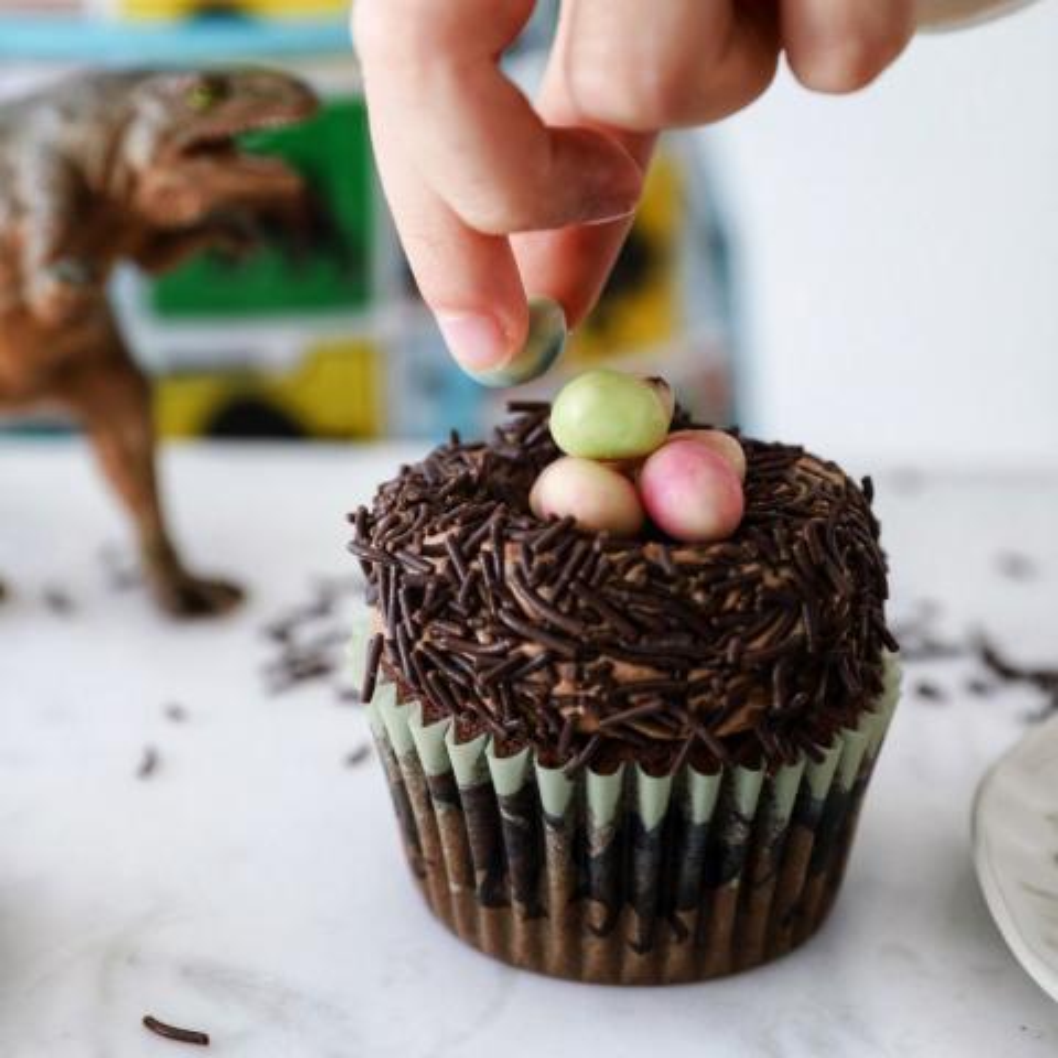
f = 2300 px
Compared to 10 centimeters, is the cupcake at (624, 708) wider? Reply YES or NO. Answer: NO
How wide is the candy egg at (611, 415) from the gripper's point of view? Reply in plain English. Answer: About 1.2 centimeters.
